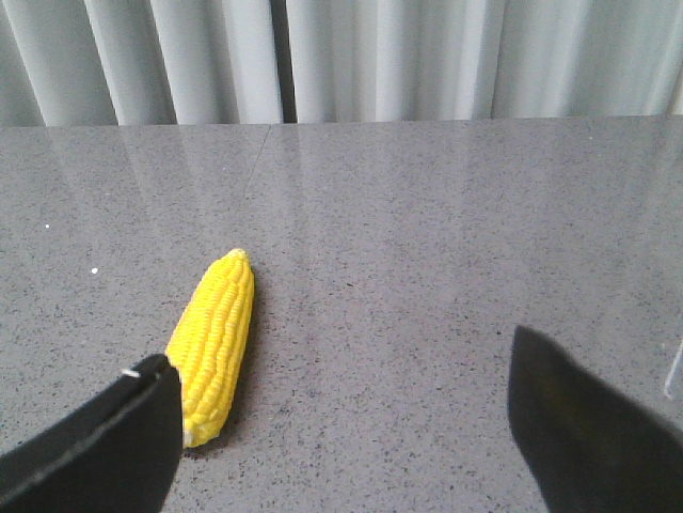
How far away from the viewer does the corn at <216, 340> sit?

13.2 in

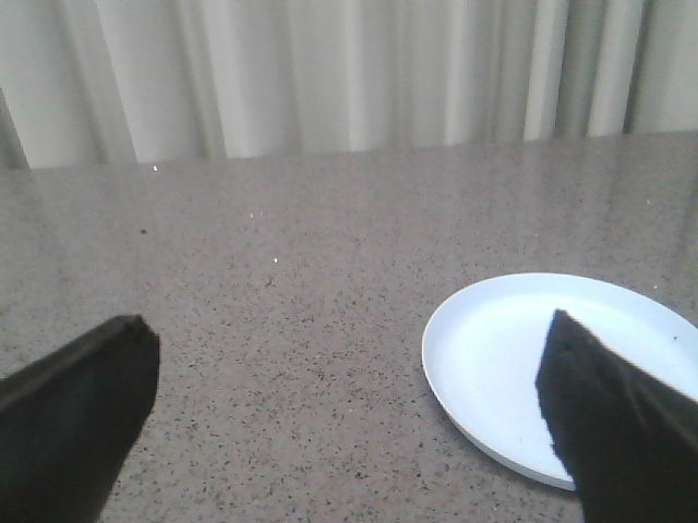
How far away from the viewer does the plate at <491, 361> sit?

14.6 in

